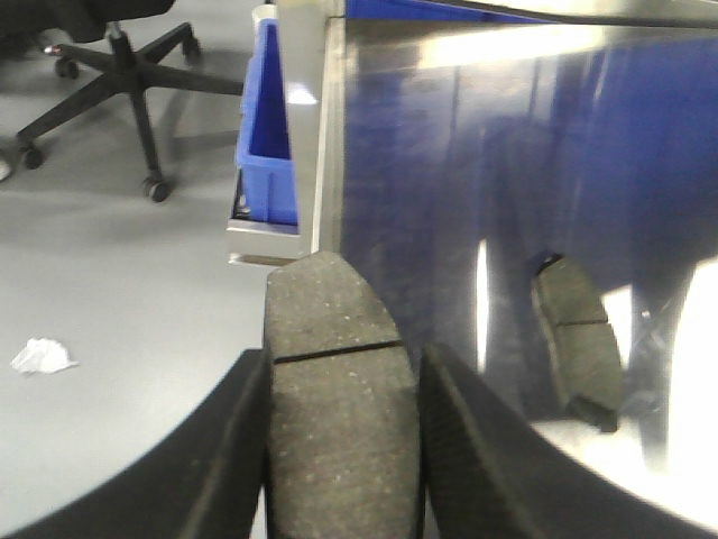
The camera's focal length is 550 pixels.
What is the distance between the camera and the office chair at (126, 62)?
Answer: Somewhere near 145.6 cm.
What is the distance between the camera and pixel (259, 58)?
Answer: Somewhere near 92.6 cm.
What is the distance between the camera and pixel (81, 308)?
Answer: Somewhere near 124.2 cm.
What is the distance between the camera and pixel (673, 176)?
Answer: Somewhere near 42.1 cm.
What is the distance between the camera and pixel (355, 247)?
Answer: Somewhere near 37.7 cm.
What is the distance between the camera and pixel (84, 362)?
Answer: Somewhere near 116.9 cm.
